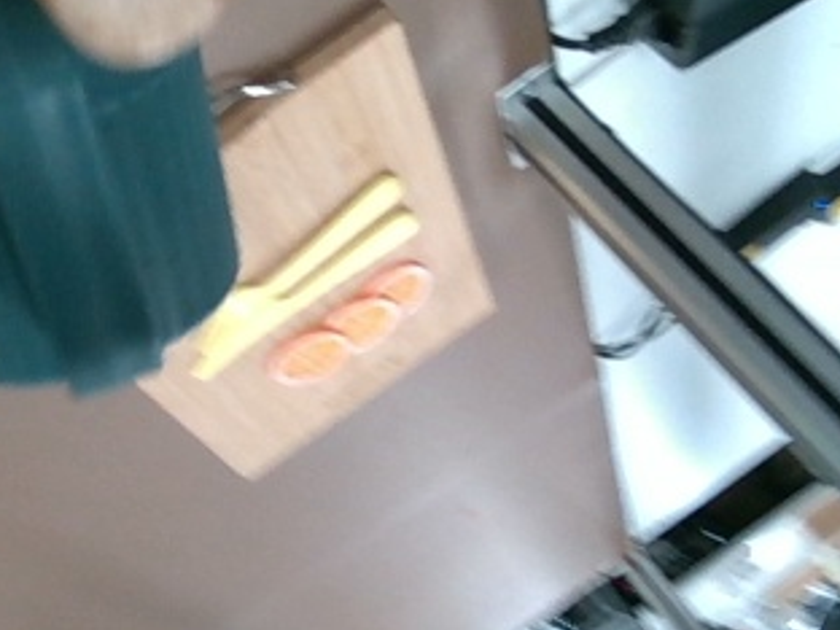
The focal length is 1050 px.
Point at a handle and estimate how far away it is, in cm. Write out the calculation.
Location: (378, 192)
Endpoints: (265, 292), (397, 181)
Size in the image = √((397 - 265)² + (292 - 181)²) = 172 px
Actual size ≈ 10.4 cm
Distance = focal length · actual size / size in the image = 1050 · 10.4 / 172 = 63.5 cm
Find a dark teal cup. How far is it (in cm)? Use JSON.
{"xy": [36, 189], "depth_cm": 15.0}
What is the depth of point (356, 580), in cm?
117.7
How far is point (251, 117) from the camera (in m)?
0.543
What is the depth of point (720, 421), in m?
1.449
